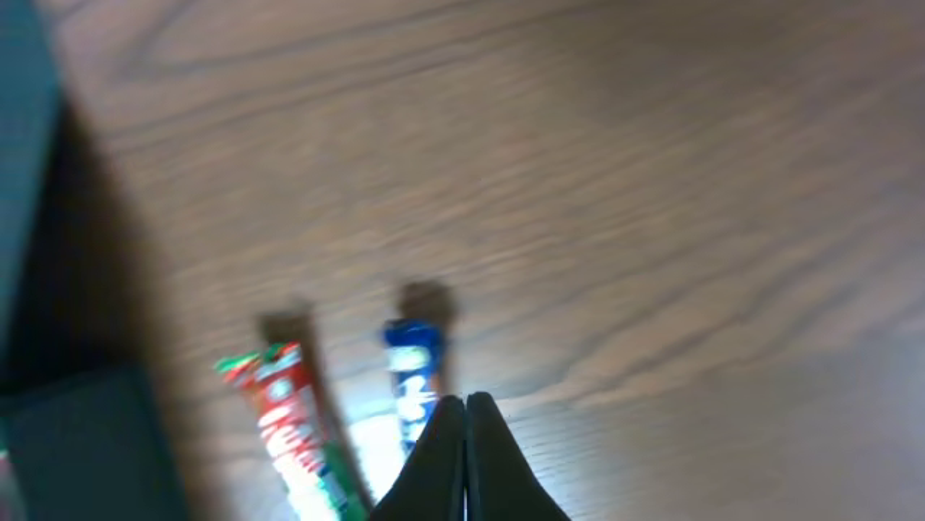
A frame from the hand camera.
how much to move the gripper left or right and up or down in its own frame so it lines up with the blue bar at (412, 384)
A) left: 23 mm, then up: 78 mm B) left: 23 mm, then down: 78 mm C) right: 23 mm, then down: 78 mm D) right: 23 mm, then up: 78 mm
B
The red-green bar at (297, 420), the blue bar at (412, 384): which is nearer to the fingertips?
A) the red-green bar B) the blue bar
B
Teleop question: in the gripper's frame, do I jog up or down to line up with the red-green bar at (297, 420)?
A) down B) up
A
